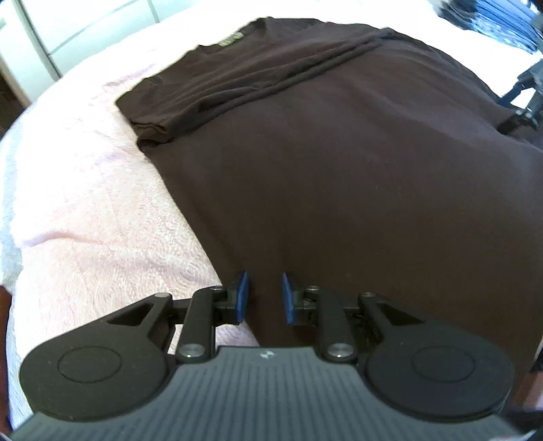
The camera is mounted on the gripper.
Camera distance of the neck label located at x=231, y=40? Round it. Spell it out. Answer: Forty-three centimetres
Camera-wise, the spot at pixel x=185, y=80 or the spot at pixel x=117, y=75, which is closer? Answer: The spot at pixel x=185, y=80
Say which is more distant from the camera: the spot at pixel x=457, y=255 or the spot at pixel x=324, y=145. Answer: The spot at pixel x=324, y=145
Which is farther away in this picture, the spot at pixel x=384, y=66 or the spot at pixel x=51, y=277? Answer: The spot at pixel x=384, y=66
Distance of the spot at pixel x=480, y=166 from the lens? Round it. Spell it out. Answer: Fifteen centimetres
